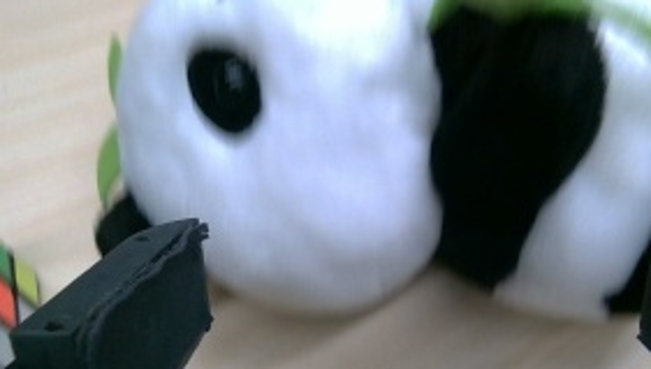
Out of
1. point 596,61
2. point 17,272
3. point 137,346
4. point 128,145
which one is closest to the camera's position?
point 137,346

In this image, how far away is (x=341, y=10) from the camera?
0.412 ft

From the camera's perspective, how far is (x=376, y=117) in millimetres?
128

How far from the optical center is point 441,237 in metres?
0.152

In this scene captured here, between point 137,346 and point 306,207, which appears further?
point 306,207

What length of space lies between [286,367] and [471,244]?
8.3cm

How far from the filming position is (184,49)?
0.140 meters

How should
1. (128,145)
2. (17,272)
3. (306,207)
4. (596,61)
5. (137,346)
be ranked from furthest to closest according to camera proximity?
1. (17,272)
2. (128,145)
3. (306,207)
4. (596,61)
5. (137,346)

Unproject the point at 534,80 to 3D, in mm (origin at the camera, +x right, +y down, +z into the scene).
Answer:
(48, -24, 112)

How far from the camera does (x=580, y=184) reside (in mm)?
123

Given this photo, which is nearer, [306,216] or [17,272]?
[306,216]

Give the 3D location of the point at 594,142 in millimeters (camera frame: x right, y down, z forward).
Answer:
(66, -10, 118)

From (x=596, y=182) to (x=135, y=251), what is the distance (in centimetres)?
10.6

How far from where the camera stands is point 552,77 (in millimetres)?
110

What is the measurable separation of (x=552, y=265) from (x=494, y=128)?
4.4 centimetres

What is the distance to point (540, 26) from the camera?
4.40 inches

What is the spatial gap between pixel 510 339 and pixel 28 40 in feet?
1.008

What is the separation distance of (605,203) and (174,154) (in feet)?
0.382

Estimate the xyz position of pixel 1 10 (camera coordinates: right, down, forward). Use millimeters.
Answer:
(-195, -104, 334)

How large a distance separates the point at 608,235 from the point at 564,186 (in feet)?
0.058

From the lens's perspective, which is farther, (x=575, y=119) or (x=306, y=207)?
(x=306, y=207)

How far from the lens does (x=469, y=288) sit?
0.646 feet

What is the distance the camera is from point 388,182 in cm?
13.3
